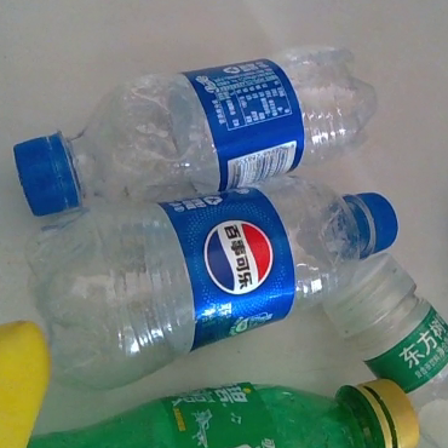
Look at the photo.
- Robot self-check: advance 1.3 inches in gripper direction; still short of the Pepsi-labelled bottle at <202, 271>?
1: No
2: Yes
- 2
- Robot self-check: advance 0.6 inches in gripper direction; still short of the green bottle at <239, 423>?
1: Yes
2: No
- 1
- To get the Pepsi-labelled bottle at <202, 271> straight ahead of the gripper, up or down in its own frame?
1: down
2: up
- 1
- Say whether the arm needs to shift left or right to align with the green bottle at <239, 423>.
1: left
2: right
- 1
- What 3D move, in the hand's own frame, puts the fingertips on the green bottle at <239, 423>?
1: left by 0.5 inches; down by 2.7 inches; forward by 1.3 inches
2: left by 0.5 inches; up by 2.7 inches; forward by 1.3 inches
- 1
